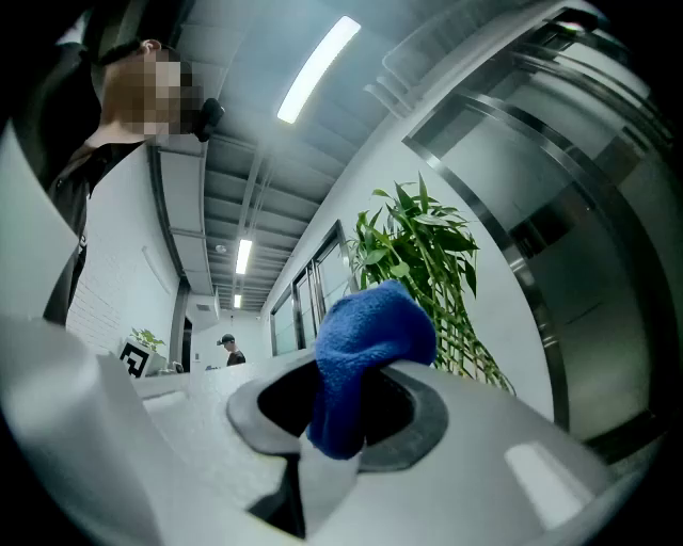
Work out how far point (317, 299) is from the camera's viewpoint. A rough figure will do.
7 ft.
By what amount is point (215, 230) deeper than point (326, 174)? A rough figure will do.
1 ft.
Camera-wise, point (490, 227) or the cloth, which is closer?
The cloth.
